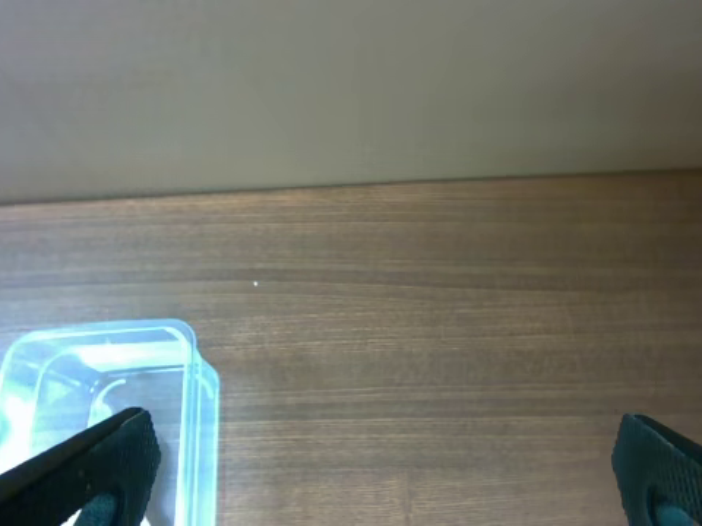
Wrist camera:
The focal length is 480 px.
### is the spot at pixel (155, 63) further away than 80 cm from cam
nope

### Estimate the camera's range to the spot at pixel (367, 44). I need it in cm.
Approximately 34.6 cm.

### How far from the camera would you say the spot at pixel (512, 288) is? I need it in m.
That's 0.457 m.

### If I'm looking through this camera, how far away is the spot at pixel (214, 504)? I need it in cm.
Looks like 38.8 cm.

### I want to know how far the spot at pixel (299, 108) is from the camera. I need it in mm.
I'd estimate 406 mm.

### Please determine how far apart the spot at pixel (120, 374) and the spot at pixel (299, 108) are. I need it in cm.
Best guess: 27.8 cm.

